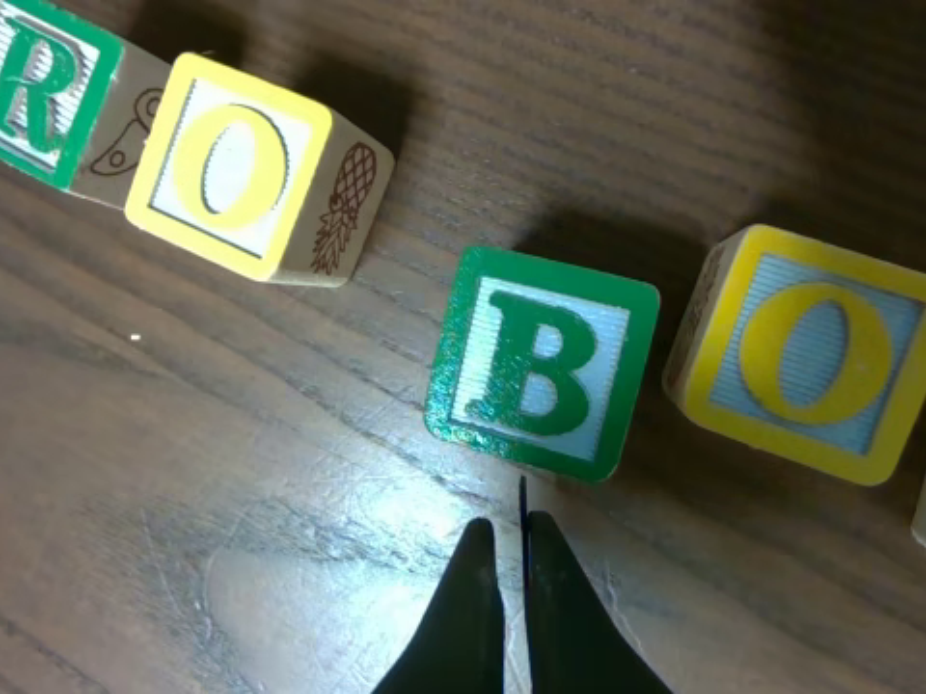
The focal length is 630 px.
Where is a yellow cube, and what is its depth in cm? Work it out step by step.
Location: (263, 174)
Edges: (150, 137), (370, 224)
Size in pixels = sqrt((370 - 150)^2 + (224 - 137)^2) = 237 px
Actual size ≈ 4.0 cm
Depth = focal length * actual size / size in pixels = 630 * 4.0 / 237 = 10.6 cm
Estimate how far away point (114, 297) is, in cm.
13.8
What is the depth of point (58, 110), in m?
0.10
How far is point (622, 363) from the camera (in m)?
0.09
